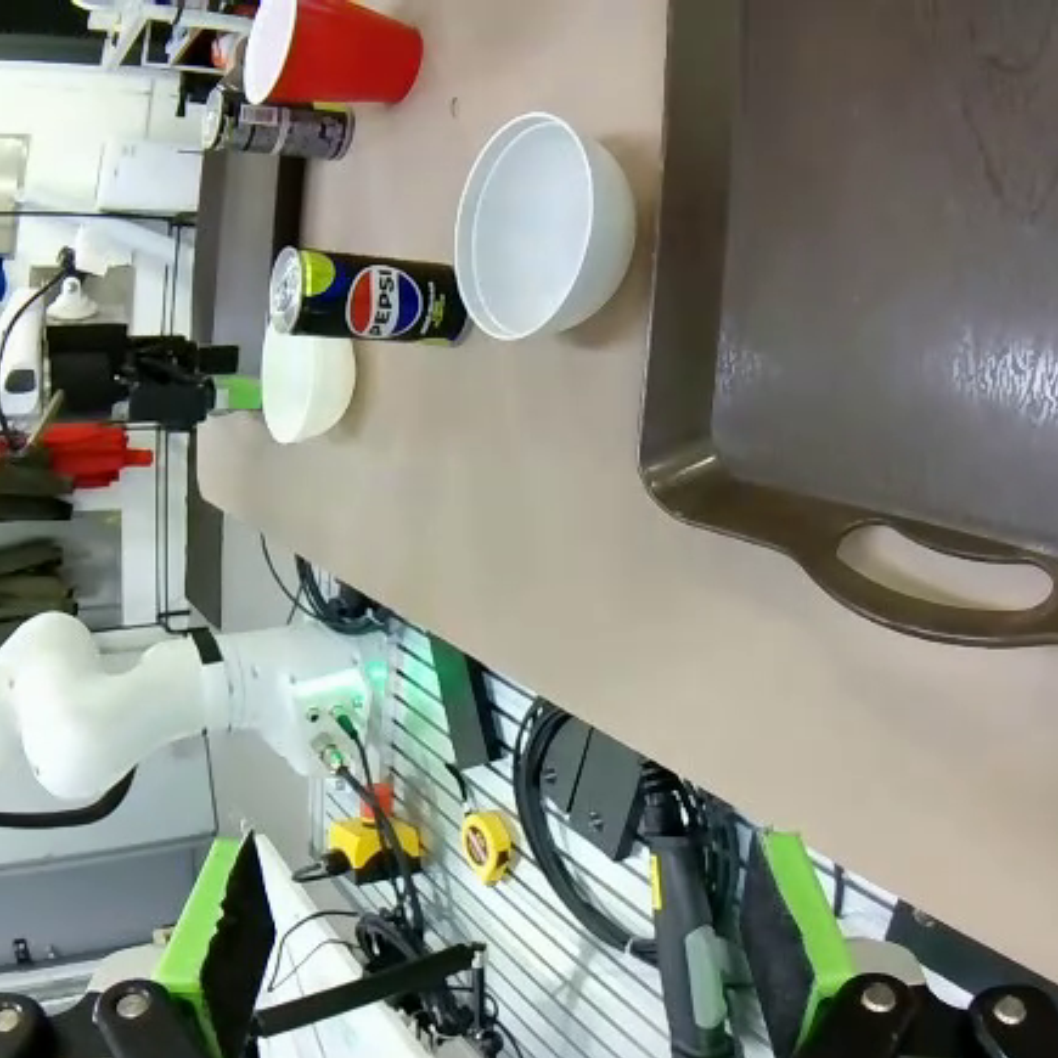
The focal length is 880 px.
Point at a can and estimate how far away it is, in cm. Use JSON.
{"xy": [327, 293], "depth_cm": 46.7}
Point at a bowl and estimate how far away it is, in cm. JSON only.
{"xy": [543, 224], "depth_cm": 44.5}
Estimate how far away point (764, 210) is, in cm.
32.8
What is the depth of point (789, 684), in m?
0.35
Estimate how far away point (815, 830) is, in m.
0.34
